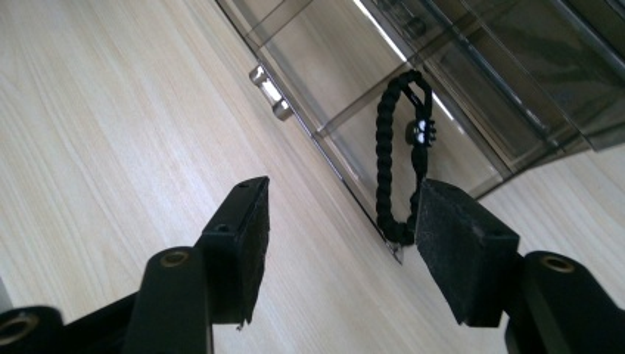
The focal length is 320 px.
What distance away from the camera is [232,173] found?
20.9 centimetres

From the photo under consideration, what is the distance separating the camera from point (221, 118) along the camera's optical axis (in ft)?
0.708

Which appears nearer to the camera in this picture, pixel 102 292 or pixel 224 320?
pixel 224 320

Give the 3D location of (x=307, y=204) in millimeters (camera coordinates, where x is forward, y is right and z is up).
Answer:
(201, -2, -17)

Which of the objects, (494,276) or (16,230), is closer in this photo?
(494,276)

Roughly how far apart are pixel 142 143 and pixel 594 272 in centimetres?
28.9

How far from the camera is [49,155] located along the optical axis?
22.3 cm

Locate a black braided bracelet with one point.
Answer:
(401, 157)

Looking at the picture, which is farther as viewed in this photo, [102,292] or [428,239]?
[102,292]

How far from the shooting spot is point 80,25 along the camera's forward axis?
23.9 cm

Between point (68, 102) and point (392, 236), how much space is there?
24.1cm

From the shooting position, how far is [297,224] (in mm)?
200

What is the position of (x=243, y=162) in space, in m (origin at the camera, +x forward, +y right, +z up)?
(0.209, -0.044, 0.010)

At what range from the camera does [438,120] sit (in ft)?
0.657

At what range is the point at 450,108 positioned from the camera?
7.90 inches

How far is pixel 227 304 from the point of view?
0.074 metres

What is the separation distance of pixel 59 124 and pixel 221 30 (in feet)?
0.439

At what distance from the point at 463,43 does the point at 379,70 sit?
56 mm
